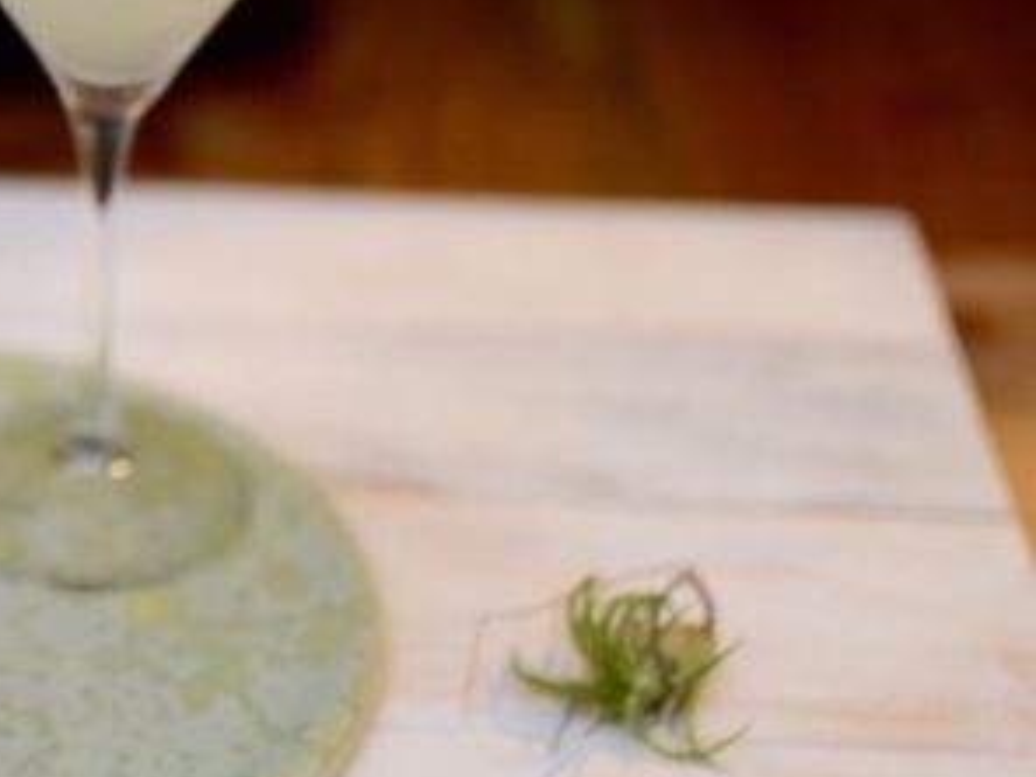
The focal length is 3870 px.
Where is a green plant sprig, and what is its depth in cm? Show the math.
Pixel: (642, 663)
Edges: (568, 593), (733, 743)
Size in pixels = sqrt((733 - 568)^2 + (743 - 593)^2) = 223 px
Actual size: about 4.3 cm
Distance = focal length * actual size / size in pixels = 3870 * 4.3 / 223 = 74.6 cm
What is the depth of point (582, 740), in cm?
74.3
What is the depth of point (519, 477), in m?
0.816
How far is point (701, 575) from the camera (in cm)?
79.0
